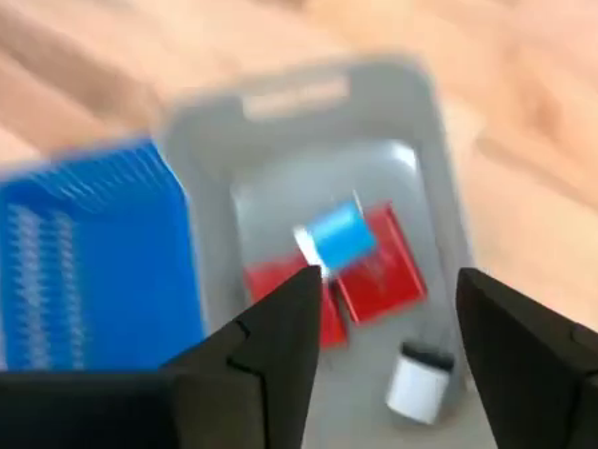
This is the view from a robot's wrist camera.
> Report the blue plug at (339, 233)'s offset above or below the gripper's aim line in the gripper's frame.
down by 1.2 inches
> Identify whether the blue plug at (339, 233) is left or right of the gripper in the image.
left
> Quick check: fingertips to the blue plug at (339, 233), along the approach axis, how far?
4.1 inches
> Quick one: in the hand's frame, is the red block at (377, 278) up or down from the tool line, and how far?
down by 2.5 inches
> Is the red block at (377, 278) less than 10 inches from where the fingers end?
yep
